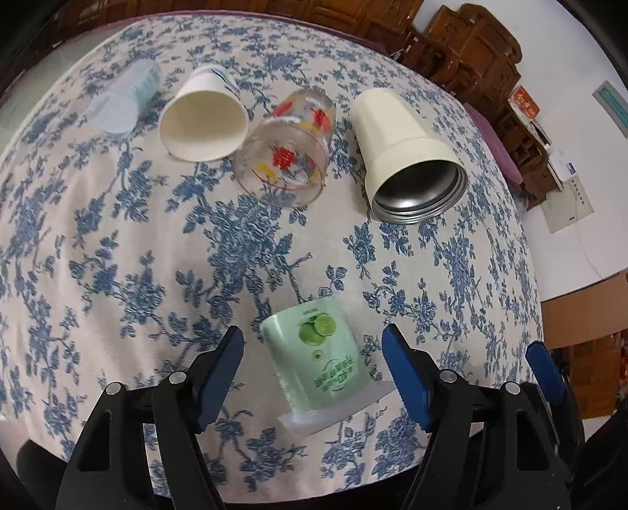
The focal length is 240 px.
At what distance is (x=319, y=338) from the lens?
0.377 ft

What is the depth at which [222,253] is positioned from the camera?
159 millimetres

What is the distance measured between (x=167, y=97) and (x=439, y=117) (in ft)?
1.601

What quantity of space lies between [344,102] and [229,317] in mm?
300

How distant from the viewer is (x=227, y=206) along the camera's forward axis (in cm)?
17.1

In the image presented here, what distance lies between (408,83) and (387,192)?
0.417 meters

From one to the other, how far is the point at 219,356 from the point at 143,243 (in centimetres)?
11.4

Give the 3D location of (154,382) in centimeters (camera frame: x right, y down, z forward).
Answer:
(-10.2, 7.4, 11.6)

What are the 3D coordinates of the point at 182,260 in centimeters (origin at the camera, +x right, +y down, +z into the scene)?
(-8.9, -0.4, 14.7)

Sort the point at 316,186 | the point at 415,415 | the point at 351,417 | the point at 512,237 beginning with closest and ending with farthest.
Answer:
the point at 415,415 < the point at 351,417 < the point at 316,186 < the point at 512,237

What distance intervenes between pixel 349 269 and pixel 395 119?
0.447 ft

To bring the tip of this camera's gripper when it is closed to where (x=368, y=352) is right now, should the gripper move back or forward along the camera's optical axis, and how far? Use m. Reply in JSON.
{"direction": "forward", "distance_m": 0.042}

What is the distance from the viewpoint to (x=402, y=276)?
20.7cm

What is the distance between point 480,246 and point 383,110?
225 millimetres

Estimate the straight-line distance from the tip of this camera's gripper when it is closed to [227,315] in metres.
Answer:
0.059

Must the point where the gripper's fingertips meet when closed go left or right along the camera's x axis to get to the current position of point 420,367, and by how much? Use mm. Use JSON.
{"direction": "right", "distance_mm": 39}

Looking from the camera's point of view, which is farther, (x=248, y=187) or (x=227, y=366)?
(x=248, y=187)

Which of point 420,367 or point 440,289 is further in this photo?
point 440,289

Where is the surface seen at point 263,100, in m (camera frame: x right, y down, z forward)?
(-0.056, -0.188, 0.222)

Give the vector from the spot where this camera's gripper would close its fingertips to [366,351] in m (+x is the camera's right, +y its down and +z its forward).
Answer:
(0.041, 0.030, 0.042)

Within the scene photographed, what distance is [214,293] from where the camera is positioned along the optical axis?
14.9 centimetres

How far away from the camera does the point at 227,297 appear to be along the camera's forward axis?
151 millimetres

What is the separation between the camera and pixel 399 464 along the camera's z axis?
0.490 ft

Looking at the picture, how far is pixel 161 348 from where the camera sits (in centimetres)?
12.5

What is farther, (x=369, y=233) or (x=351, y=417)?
(x=369, y=233)

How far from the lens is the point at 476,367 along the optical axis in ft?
0.692

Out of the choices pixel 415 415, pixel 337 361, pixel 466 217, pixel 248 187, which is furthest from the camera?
pixel 466 217
